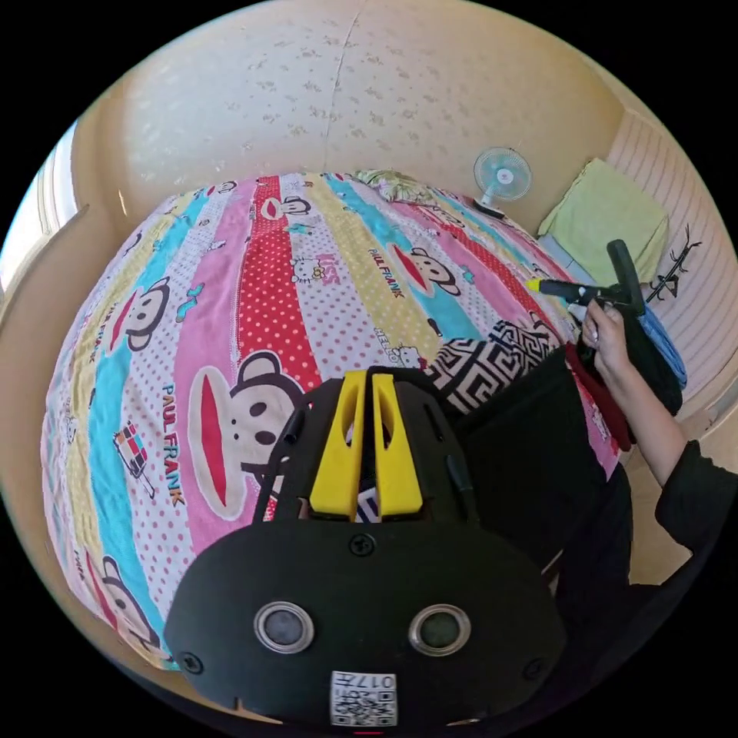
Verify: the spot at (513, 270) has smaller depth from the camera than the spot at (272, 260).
no

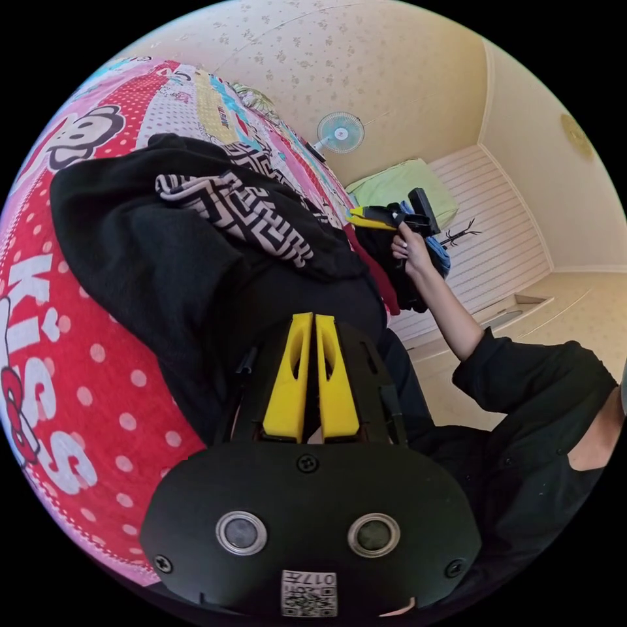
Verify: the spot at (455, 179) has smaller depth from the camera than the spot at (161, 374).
no

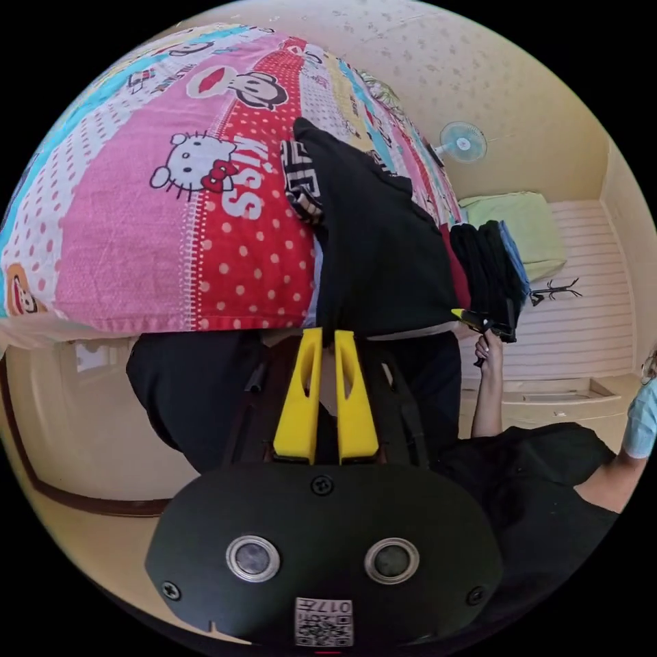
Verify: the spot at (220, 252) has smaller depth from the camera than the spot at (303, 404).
no

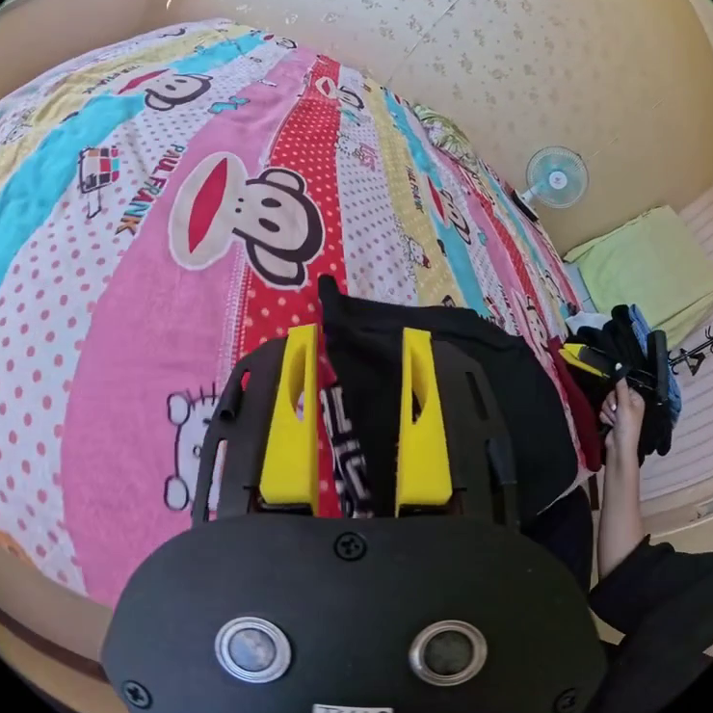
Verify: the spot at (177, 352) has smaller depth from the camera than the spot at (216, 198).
yes

